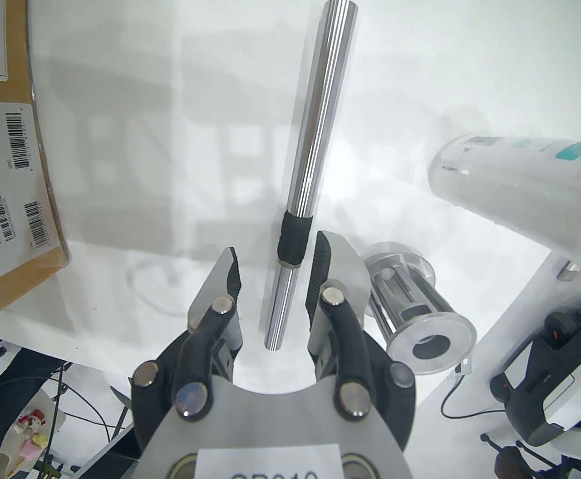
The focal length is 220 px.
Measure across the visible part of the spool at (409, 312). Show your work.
Actual size ≈ 3.9 cm
Opposite edges: (382, 332), (438, 293)
Size in the image = √((438 - 382)² + (332 - 293)²) = 68 px
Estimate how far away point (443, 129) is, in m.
0.123
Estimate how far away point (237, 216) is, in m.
0.155
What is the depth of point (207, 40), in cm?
11.1
